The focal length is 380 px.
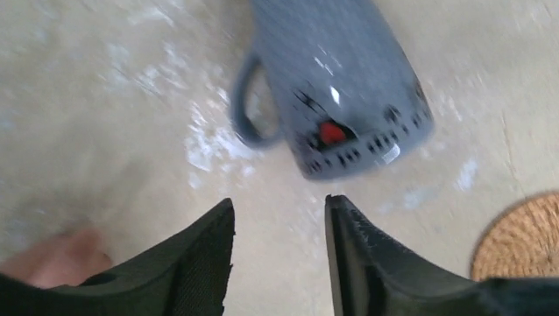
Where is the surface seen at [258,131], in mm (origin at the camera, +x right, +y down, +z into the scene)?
(-12, -15, 220)

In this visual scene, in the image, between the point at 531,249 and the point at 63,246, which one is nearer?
the point at 63,246

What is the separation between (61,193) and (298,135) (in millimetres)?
157

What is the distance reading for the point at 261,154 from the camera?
0.224 m

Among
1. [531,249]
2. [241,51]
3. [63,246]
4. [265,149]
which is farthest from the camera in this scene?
[531,249]

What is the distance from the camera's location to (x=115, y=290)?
0.217 feet

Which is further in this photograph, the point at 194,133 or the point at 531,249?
the point at 531,249

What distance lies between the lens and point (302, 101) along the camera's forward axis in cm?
15.3

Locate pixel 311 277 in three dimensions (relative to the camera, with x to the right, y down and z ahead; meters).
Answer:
(0.022, 0.081, 0.257)

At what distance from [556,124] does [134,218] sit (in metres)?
0.267

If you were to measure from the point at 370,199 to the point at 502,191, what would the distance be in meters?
0.088

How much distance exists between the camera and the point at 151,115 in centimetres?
21.5

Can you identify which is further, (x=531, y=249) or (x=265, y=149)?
(x=531, y=249)

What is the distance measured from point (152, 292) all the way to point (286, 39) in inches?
4.43

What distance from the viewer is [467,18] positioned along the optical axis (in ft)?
0.647

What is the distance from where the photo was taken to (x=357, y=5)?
0.481ft

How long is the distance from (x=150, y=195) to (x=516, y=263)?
0.247m

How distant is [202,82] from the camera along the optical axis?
209mm

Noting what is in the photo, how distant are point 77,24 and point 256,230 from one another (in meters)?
0.153

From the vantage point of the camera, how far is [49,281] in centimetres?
15.8

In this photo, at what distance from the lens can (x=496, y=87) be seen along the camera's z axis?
211 millimetres

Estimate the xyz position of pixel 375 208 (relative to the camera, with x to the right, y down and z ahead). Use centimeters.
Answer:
(6.2, 3.2, 23.9)

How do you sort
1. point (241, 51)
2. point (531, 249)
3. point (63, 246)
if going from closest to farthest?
point (63, 246), point (241, 51), point (531, 249)
